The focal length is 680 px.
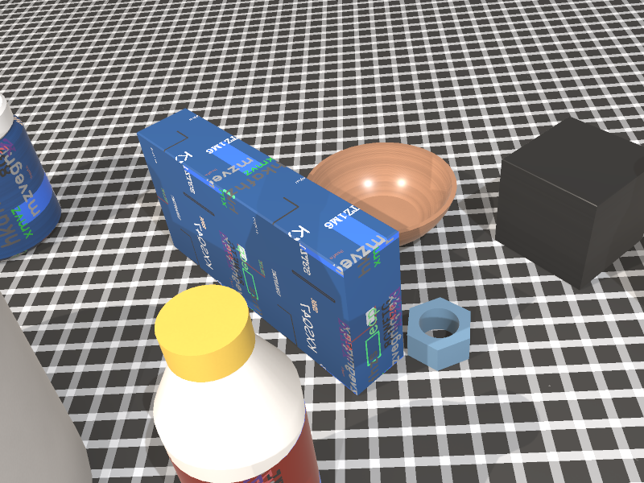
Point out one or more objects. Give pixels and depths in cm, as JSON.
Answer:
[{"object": "box", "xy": [282, 245], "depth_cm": 32.0}, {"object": "nut", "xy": [439, 319], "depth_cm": 36.8}, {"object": "block", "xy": [572, 200], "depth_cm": 35.4}, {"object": "bowl", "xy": [391, 184], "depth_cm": 46.1}]

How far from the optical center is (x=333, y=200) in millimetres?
323

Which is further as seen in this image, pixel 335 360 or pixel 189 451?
pixel 335 360

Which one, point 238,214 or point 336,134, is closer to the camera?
point 238,214

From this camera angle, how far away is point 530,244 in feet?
1.305

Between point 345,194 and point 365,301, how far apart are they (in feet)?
0.523

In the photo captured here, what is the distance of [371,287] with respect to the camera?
12.13 inches

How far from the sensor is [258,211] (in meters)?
0.323

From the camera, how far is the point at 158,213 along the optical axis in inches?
18.85

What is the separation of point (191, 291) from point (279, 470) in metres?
0.071

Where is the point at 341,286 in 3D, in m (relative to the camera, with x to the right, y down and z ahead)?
(0.009, 0.019, 0.295)

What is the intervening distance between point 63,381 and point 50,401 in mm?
87

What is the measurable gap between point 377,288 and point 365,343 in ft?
0.104

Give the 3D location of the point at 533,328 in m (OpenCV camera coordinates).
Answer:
(0.115, 0.047, 0.367)

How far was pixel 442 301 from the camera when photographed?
365 millimetres

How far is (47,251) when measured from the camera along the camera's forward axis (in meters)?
0.460

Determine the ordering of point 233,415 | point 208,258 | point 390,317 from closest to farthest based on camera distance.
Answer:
point 233,415 < point 390,317 < point 208,258

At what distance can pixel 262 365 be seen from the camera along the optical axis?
22.4 cm
